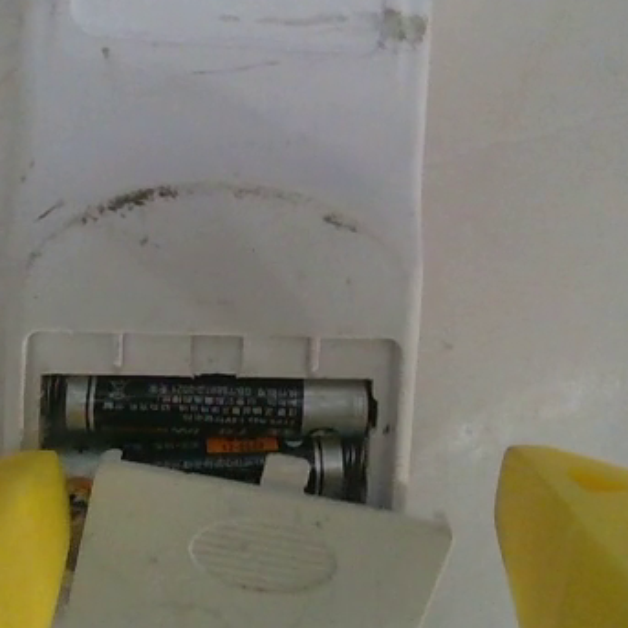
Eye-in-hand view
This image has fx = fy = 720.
Prompt: Exercise: find the lateral displacement from the fingertips to the loose bay cover at (259, 557). (in millimetres) No need to be exact.
Response: Roughly 3 millimeters left.

Prompt: Looking at the image, how far left or right of the fingertips is the white remote control at (231, 200)? (in millimetres) No need to be exact.
Response: 7 millimeters left or so.

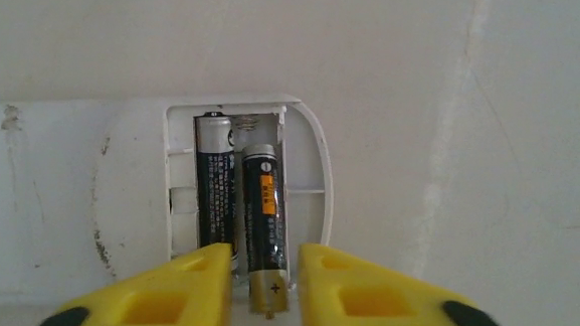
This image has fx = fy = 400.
Prompt: Exercise: find the lateral displacement from the fingertips to the remote control at (58, 199). (in millimetres) No need to be exact.
Response: Roughly 52 millimeters left.

